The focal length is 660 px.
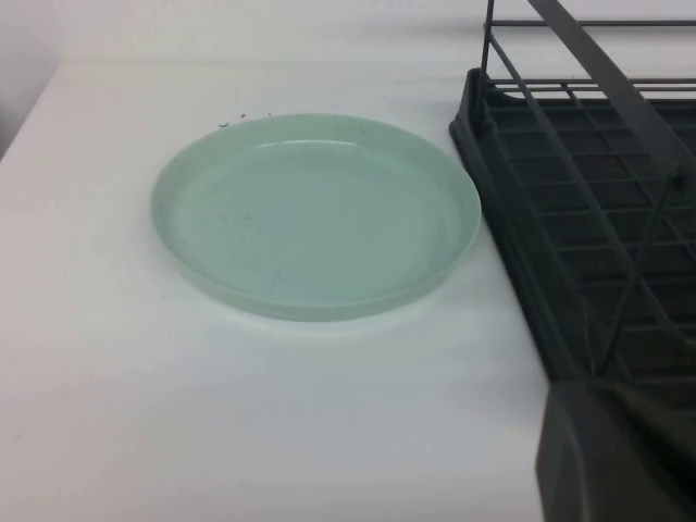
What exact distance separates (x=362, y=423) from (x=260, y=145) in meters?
0.247

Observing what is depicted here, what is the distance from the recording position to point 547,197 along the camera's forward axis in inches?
16.74

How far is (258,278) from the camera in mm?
365

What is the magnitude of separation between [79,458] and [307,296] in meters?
0.136

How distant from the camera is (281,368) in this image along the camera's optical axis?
0.318 meters

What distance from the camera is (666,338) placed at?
337 millimetres

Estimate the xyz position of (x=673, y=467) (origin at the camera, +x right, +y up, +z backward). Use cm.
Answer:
(4.3, -2.5, -8.7)

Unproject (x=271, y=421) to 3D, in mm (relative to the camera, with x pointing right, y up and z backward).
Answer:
(-33, -65, -295)

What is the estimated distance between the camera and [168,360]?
1.048ft

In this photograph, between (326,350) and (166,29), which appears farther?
(166,29)

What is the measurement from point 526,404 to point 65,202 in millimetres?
297

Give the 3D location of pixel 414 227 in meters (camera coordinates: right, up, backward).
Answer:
(0.043, 0.029, -0.403)

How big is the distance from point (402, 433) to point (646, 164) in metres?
0.292

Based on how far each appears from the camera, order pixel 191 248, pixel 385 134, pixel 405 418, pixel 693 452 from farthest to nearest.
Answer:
pixel 385 134 > pixel 191 248 > pixel 405 418 > pixel 693 452

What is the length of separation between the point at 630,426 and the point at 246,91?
482 mm

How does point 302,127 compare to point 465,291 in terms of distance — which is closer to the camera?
point 465,291

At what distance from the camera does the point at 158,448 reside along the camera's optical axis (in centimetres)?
28.3

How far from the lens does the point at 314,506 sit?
0.870ft

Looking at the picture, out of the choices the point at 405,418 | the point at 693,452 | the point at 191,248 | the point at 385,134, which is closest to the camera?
the point at 693,452

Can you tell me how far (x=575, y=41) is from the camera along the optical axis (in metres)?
0.295

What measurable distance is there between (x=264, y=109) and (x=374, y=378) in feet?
0.899

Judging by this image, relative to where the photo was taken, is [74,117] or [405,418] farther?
[74,117]

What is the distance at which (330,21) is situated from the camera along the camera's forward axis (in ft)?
1.801
